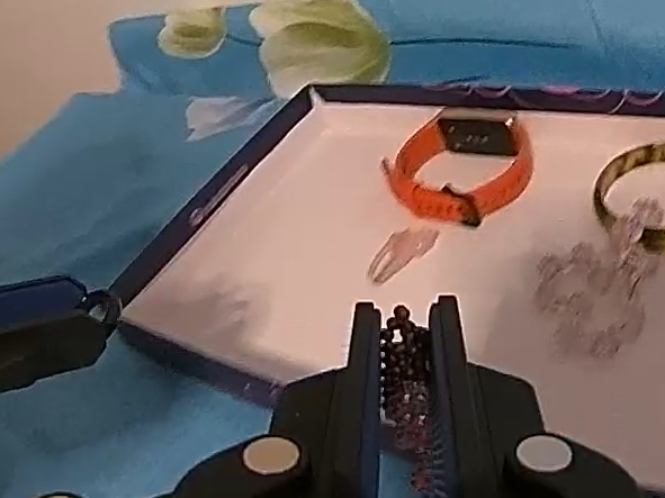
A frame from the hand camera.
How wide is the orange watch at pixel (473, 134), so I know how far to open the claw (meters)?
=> 0.067
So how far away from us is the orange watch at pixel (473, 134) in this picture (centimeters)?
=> 34.2
